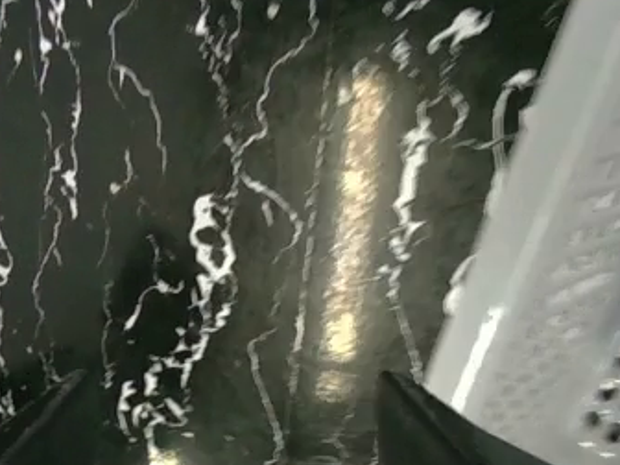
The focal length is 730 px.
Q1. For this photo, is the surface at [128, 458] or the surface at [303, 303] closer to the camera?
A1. the surface at [303, 303]

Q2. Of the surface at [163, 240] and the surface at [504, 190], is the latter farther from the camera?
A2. nope

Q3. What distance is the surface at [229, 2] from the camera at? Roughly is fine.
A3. 326 millimetres

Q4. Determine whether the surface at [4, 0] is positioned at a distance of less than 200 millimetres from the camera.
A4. nope

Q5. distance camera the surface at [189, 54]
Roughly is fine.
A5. 340 millimetres

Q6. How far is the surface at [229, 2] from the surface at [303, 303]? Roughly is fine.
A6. 140 millimetres

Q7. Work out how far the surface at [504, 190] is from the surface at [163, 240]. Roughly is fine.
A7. 171 millimetres

